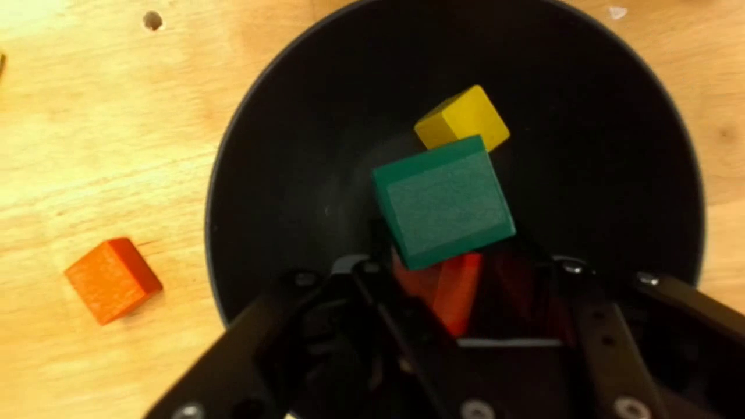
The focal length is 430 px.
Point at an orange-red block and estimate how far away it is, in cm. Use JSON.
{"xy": [112, 278], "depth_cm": 20.4}
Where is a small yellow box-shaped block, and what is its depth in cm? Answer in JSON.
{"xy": [464, 118], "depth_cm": 17.3}
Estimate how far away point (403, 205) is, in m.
0.143
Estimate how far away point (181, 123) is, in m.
0.216
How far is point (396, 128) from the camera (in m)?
0.200
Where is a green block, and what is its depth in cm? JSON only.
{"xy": [440, 196], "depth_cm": 14.4}
